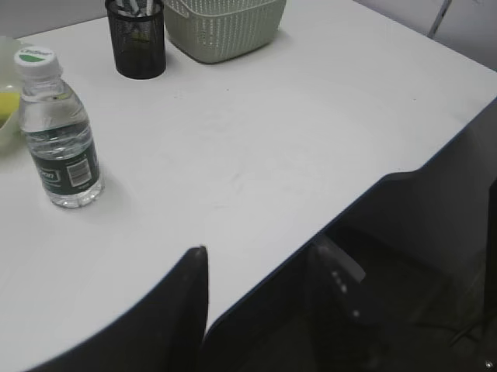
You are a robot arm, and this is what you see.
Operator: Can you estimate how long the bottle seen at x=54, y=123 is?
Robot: About 6.7 inches
